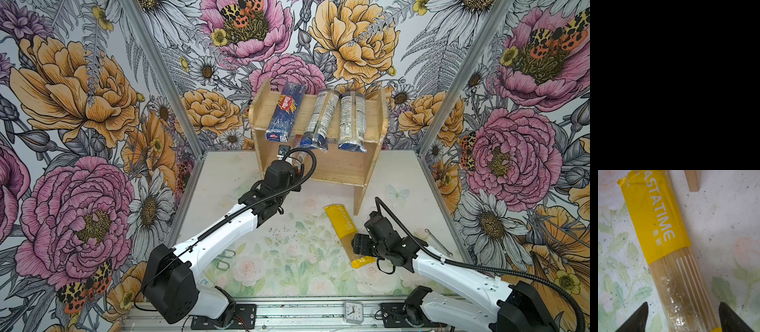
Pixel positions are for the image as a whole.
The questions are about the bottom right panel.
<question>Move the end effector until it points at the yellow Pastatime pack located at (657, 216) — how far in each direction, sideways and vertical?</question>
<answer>3.5 centimeters left, then 7.6 centimeters up</answer>
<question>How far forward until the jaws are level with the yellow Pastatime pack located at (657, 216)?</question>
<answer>approximately 7.6 centimeters</answer>
